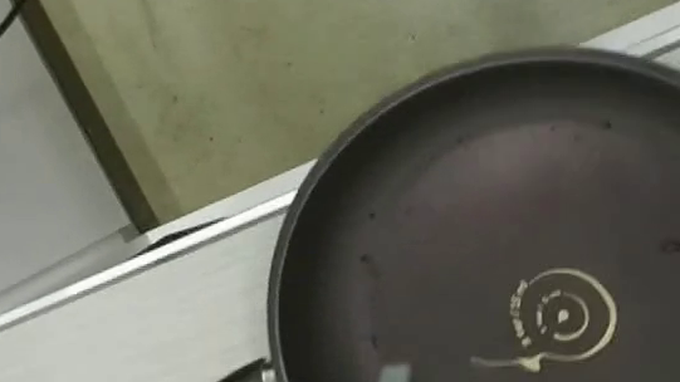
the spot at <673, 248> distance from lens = 0.48 metres
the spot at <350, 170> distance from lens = 0.49 metres
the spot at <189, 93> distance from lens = 1.57 metres
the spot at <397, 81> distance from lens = 1.46 metres
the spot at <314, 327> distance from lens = 0.53 metres
